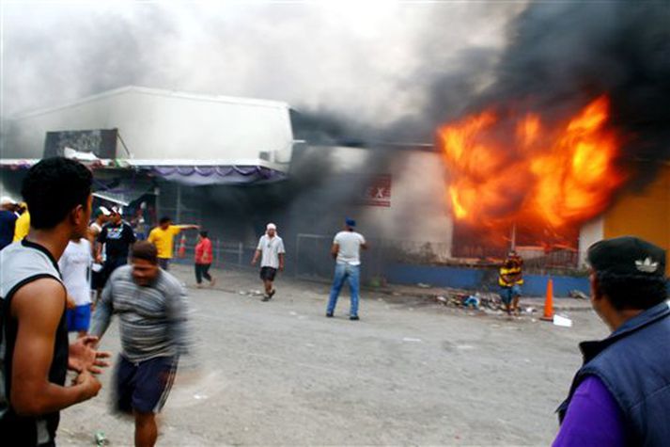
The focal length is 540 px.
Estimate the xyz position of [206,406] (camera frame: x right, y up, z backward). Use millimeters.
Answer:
(-993, -1406, -4188)

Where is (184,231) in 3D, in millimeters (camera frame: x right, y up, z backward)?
(-4402, -220, -15891)

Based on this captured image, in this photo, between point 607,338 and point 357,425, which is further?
point 357,425

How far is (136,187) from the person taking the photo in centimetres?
1639

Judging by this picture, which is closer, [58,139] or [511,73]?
[511,73]

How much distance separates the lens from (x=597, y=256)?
1.54m

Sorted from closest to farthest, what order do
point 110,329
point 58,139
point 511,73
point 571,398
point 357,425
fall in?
1. point 571,398
2. point 357,425
3. point 110,329
4. point 511,73
5. point 58,139

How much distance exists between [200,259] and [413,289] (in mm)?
4854

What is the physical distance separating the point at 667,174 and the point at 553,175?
11.3 ft

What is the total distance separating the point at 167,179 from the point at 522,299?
391 inches

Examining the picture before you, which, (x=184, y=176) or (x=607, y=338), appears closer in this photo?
(x=607, y=338)

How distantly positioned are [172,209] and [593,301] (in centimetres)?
1546

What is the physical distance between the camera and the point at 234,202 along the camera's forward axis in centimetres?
1520

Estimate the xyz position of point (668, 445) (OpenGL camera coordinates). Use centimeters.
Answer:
(78, -52, -127)

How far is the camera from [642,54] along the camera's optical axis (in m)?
9.55

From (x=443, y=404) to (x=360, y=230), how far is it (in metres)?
8.90

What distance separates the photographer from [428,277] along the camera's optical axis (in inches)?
510

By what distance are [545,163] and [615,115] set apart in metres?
1.69

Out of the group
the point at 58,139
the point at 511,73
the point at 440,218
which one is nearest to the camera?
the point at 511,73

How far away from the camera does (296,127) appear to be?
15000mm

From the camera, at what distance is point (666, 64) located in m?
9.20

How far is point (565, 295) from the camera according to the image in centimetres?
1241

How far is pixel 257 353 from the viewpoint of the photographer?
5.90 meters
